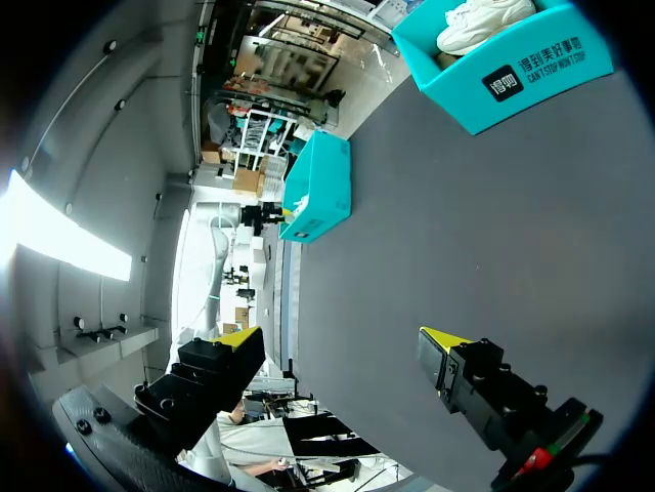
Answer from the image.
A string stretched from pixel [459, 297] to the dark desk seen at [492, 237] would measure 11 cm.
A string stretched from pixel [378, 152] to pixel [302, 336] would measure 80 cm.
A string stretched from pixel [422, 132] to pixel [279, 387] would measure 253 cm.
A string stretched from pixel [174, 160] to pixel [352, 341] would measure 537 cm.
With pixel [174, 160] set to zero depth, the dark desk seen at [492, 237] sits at -321 cm.
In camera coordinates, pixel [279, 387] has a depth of 199 cm.
